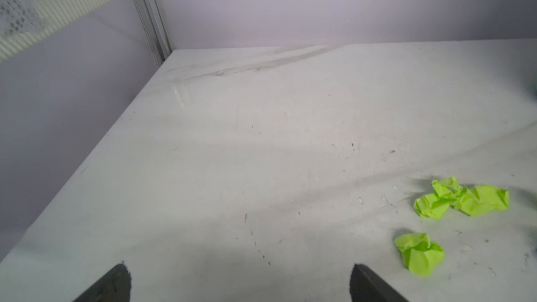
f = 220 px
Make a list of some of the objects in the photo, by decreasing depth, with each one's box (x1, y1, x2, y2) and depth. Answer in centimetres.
crumpled green paper: [414, 177, 510, 219]; 16.1 cm
crumpled green paper: [394, 233, 445, 276]; 13.9 cm

